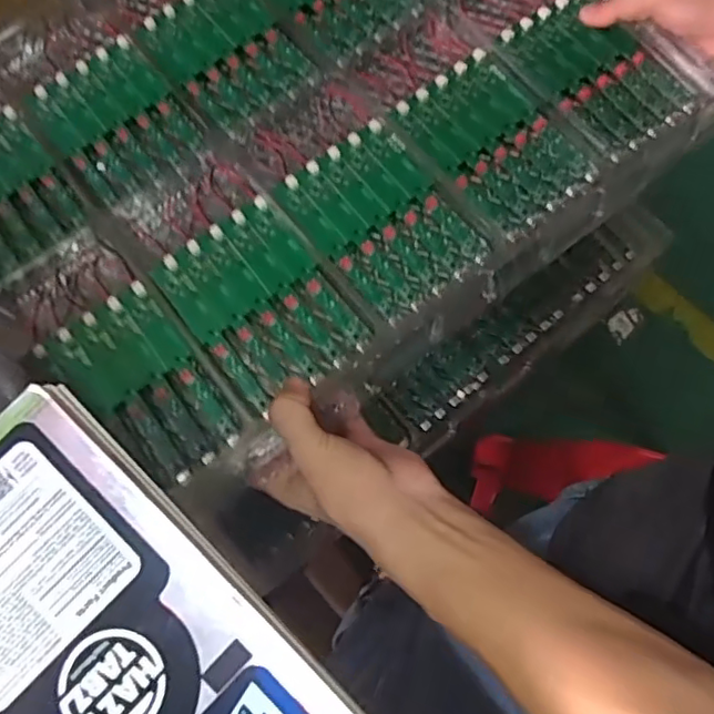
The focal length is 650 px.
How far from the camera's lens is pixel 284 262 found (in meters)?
0.456

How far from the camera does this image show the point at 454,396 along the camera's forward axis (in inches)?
25.51

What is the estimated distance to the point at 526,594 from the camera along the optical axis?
0.316 meters

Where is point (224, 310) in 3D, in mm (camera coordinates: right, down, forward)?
(-90, -32, 449)

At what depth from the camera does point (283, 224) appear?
1.535 feet

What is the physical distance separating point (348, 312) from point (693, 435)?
30.14 inches

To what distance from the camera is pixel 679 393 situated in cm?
102.3

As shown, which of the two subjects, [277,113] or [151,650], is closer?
[151,650]

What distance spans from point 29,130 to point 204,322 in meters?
0.230

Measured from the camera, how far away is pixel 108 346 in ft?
1.469

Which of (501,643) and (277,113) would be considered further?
(277,113)

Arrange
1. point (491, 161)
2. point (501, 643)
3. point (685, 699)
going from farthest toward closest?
1. point (491, 161)
2. point (501, 643)
3. point (685, 699)

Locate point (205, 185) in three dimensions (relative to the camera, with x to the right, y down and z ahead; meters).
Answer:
(-0.112, -0.129, 0.492)

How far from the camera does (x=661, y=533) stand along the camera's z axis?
398mm

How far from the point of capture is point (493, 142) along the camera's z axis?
1.571ft

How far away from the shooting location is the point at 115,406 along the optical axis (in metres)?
0.433

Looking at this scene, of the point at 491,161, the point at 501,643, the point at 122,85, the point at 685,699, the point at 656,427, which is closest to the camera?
the point at 685,699

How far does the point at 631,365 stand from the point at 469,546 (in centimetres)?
82.2

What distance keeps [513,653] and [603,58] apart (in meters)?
0.435

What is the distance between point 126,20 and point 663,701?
60.9cm

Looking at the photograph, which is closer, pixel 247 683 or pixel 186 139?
pixel 247 683

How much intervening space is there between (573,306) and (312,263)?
12.85 inches

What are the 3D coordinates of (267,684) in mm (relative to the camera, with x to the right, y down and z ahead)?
(-36, 134, 269)
